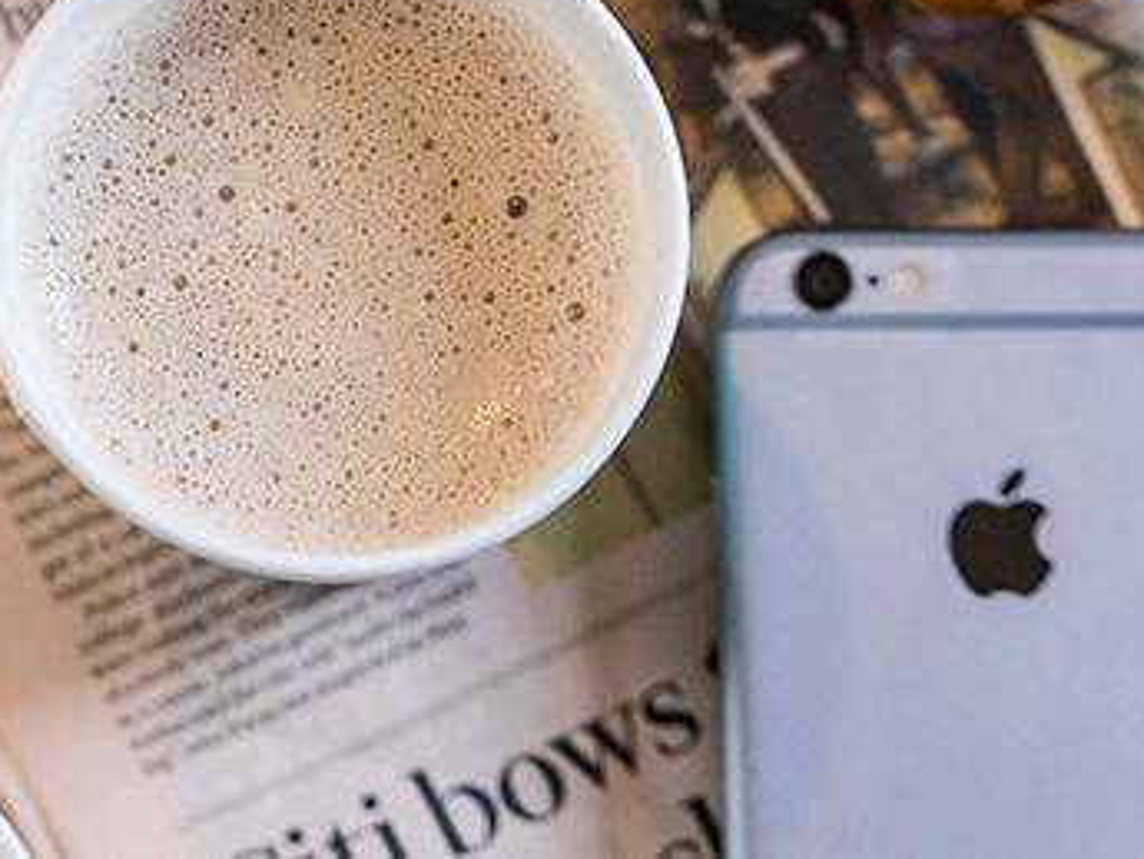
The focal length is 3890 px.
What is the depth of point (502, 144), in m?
0.445
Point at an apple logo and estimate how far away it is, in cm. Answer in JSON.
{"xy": [999, 542], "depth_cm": 47.3}
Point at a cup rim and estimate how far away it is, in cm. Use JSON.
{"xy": [648, 227], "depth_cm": 43.1}
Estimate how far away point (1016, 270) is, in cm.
47.3
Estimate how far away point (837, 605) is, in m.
0.473
